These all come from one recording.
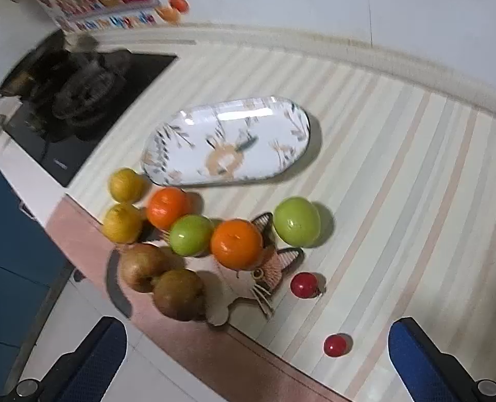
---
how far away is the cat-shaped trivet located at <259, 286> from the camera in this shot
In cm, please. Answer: Approximately 38.7cm
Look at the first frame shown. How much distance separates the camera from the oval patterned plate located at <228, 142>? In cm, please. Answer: Approximately 50.8cm
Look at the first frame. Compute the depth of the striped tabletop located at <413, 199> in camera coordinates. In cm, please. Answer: Approximately 38.0cm
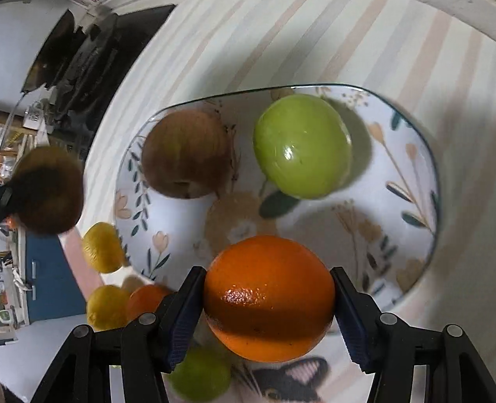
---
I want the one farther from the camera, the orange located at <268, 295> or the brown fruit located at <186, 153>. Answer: The brown fruit
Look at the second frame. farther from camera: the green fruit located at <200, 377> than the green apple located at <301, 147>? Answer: Yes
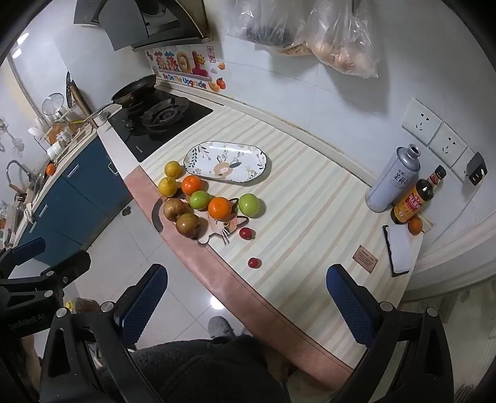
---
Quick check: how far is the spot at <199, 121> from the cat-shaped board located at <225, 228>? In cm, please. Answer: Approximately 52.1cm
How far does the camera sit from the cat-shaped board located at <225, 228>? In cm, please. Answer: Approximately 51.9cm
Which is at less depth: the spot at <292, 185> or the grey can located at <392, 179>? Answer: The grey can located at <392, 179>
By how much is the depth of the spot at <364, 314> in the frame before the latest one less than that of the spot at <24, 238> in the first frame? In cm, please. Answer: 111.2cm
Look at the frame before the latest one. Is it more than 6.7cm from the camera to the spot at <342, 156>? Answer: Yes
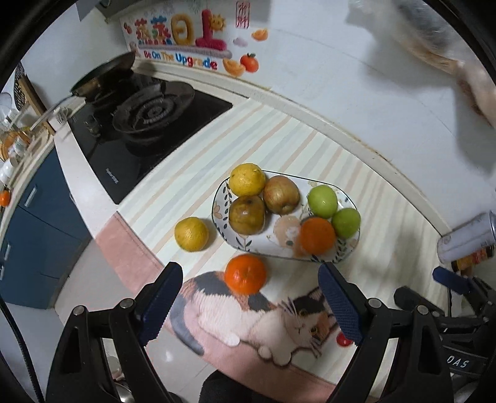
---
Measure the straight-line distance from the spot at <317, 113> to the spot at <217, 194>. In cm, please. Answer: Approximately 33.2cm
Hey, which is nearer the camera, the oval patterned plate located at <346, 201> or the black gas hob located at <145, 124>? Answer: The oval patterned plate
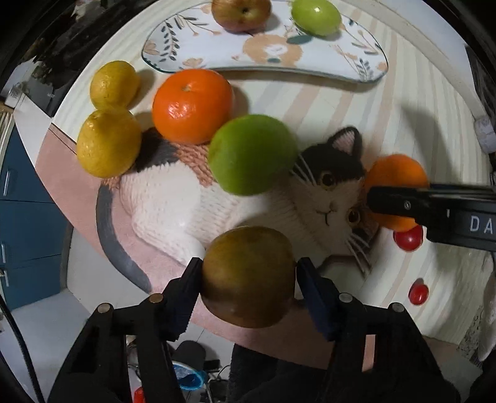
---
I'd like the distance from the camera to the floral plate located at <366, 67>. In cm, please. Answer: Approximately 13.6cm
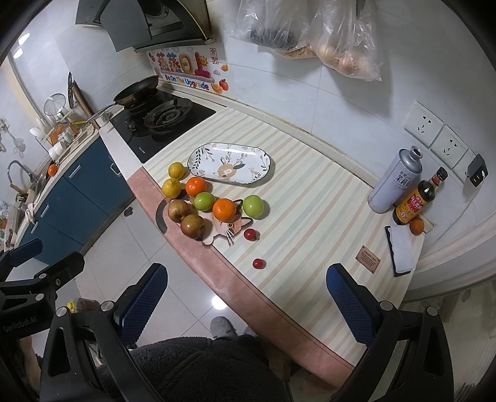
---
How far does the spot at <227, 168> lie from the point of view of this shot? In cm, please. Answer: Approximately 61.7cm
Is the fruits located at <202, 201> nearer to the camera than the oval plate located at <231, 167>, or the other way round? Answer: The fruits
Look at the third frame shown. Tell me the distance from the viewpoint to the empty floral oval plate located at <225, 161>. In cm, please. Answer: Approximately 62.3cm
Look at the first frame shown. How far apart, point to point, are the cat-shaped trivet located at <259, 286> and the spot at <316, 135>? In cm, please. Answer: Approximately 24.3cm
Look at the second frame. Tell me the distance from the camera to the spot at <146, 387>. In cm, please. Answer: Approximately 4.4cm
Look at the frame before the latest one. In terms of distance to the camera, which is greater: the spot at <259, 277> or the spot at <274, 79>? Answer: The spot at <274, 79>
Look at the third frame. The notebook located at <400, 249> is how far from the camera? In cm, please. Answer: Approximately 42.3cm
